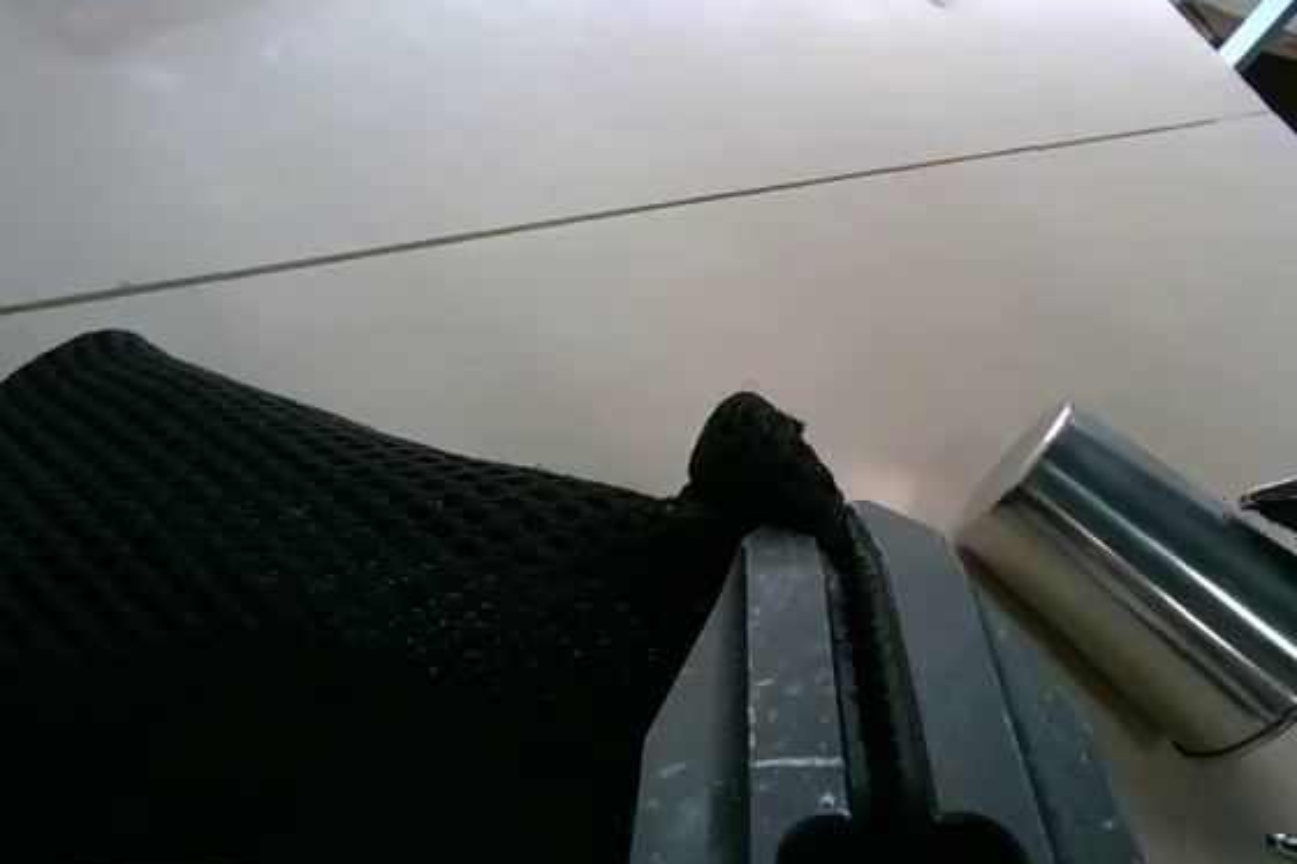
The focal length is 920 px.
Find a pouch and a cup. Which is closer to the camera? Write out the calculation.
Pouch: pixel (299, 628), depth ≈ 12.0 cm
Cup: pixel (1156, 582), depth ≈ 21.9 cm
Compare the depths: 12.0 < 21.9
Closer: pouch
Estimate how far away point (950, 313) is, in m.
0.30
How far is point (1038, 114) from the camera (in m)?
0.41
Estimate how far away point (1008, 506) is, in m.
0.23
